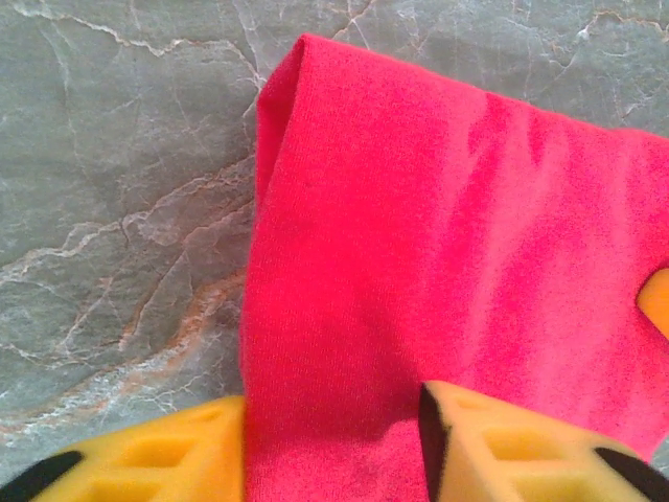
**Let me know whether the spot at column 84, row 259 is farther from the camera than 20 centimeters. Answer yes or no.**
No.

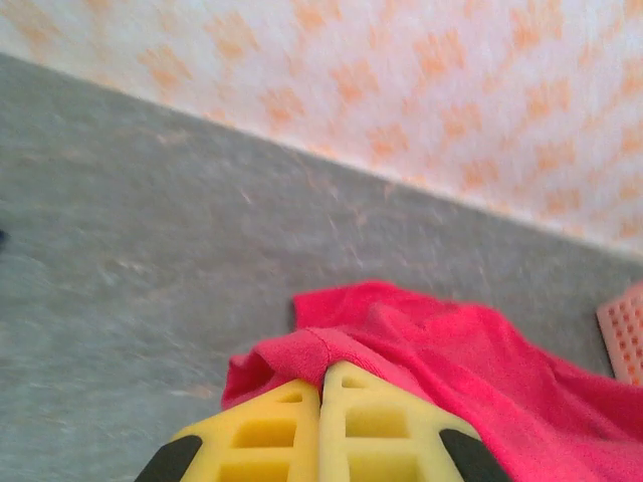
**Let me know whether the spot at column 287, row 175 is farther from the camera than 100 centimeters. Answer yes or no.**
No.

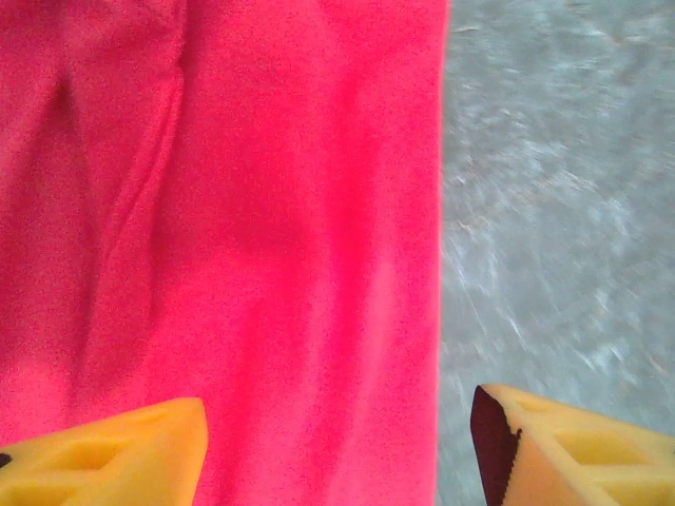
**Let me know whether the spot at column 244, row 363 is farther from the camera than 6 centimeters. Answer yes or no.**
Yes.

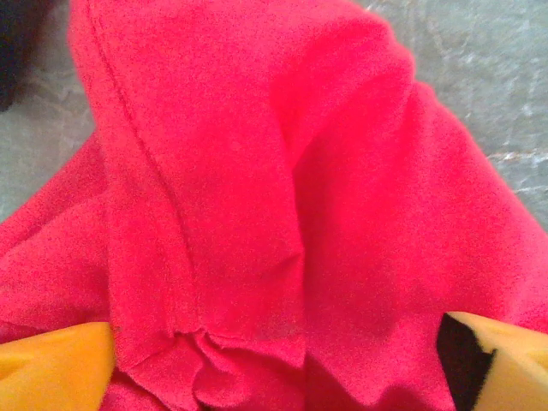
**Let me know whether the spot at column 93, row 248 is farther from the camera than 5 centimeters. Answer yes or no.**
Yes.

